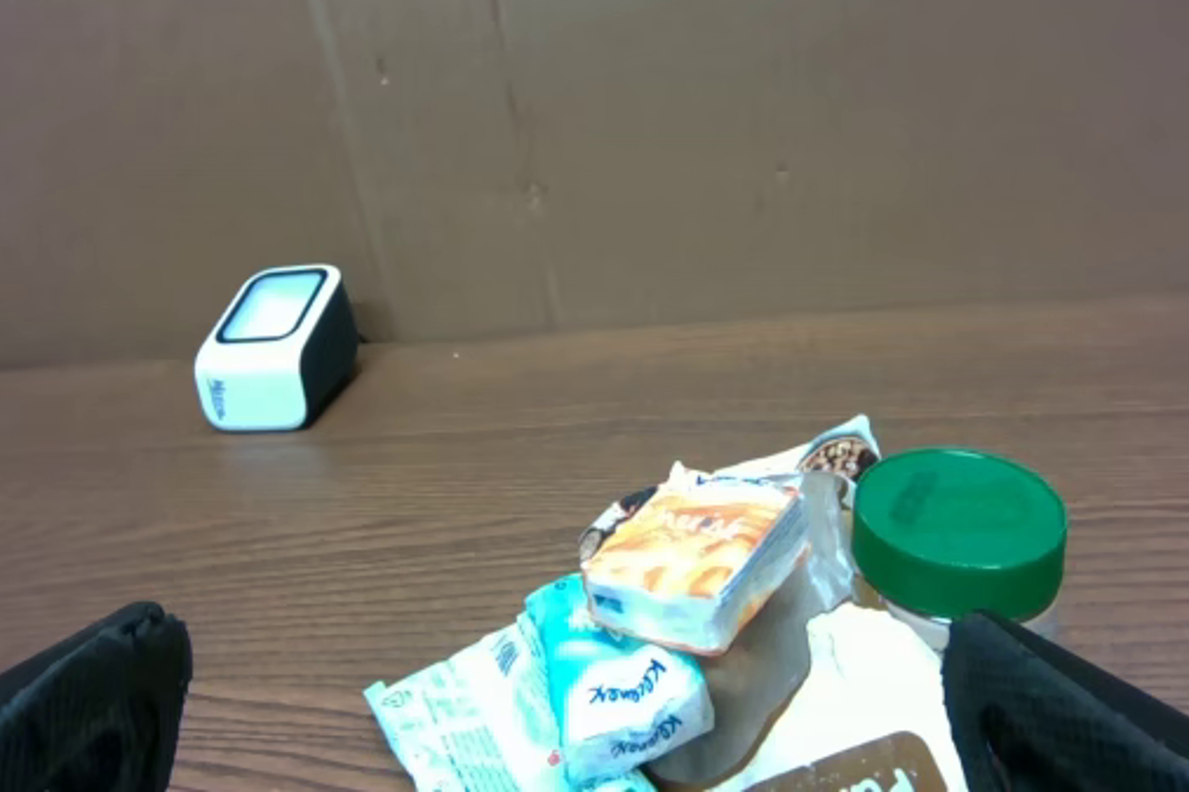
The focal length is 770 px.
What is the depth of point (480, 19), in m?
0.552
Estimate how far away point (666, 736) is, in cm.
23.1
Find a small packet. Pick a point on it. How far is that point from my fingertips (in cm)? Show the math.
Where the fingertips would meet: pixel (579, 646), depth ~ 9.5 cm
Small packet: pixel (630, 706), depth ~ 23.2 cm
Ahead = object depth - fingertip depth = 23.2 - 9.5 = 13.7 cm
Right of the fingertips ~ 1.5 cm
Down from the fingertips ~ 6.9 cm
Straight-line distance = sqrt(ahead**2 + right**2 + down**2) = sqrt(13.7**2 + 1.5**2 + 6.9**2) = 15.4 cm
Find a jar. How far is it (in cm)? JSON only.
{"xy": [959, 513], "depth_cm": 24.8}
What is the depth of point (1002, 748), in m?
0.083
